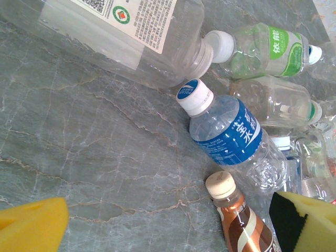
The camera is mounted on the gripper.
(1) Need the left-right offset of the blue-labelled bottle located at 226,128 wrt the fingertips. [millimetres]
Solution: Right: 52 millimetres
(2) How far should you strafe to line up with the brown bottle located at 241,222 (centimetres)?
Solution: Right: 8 centimetres
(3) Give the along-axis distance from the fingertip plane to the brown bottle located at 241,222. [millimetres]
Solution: About 90 millimetres
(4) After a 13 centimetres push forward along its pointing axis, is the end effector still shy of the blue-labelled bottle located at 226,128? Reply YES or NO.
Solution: NO
